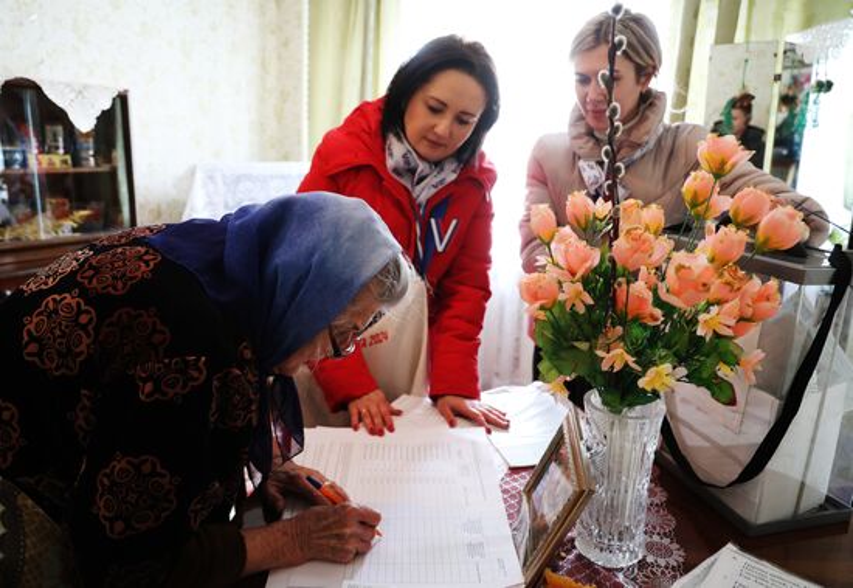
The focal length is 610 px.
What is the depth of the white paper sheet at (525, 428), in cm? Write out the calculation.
Edges: (527, 384), (527, 467)
Actual size ≈ 16.4 cm
Size in the image = 467 - 384 = 83 px
Depth = focal length * actual size / size in the image = 610 * 16.4 / 83 = 120.5 cm
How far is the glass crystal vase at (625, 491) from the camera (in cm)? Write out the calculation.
Edges: (628, 409), (606, 568)
Actual size ≈ 21.0 cm
Size in the image = sqrt((628 - 606)^2 + (568 - 409)^2) = 161 px
Depth = focal length * actual size / size in the image = 610 * 21.0 / 161 = 79.6 cm
